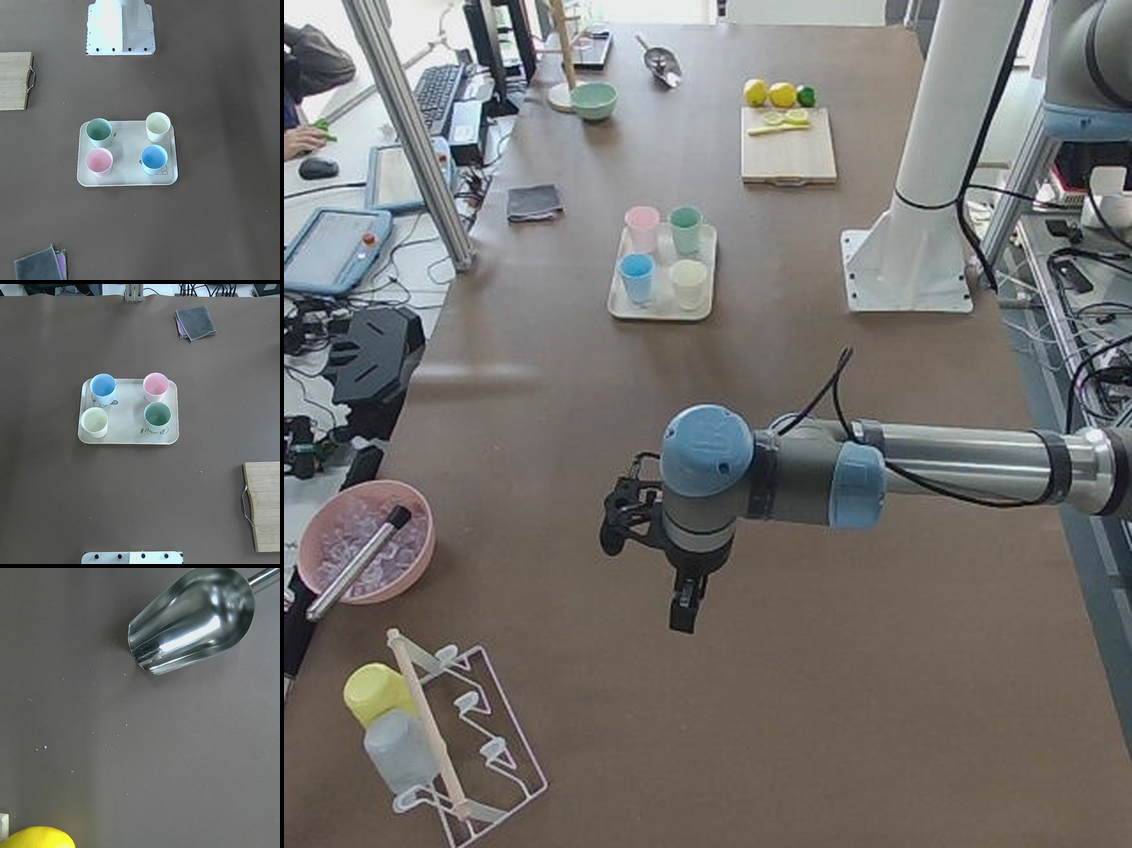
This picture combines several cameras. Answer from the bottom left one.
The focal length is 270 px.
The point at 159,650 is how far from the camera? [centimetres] The point at 159,650 sits about 31.7cm away.
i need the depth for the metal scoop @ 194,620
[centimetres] It's roughly 30.7cm from the lens.
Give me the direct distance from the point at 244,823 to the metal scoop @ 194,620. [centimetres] Approximately 26.7cm.
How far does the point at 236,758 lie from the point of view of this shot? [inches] Estimated at 13.6in.
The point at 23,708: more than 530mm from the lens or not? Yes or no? No
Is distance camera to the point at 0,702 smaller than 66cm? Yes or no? Yes
